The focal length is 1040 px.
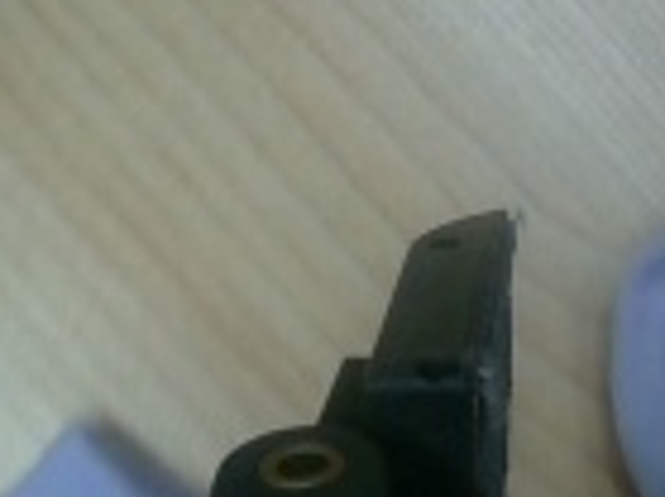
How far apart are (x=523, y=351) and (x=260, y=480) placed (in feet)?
0.29

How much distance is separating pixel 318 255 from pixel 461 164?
0.03m

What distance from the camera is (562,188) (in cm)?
16.0

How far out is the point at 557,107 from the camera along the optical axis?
0.538 feet

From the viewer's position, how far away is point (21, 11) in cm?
18.2

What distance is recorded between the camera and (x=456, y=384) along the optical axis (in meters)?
0.07

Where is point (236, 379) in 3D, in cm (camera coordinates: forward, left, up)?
(15.9, 1.3, -2.0)

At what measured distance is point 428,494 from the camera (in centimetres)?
7.5

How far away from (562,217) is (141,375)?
0.07 metres

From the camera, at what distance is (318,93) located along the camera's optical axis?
17.0 centimetres

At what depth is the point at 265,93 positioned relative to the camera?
172 mm

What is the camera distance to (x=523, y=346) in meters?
0.15

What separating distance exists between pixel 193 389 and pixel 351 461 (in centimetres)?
9.0

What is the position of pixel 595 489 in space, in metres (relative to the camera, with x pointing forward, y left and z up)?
(0.146, -0.038, -0.035)

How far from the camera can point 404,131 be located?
166mm

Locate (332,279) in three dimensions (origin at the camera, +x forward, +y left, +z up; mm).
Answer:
(161, -1, -5)

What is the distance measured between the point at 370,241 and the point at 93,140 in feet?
0.15

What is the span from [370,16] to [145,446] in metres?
0.08
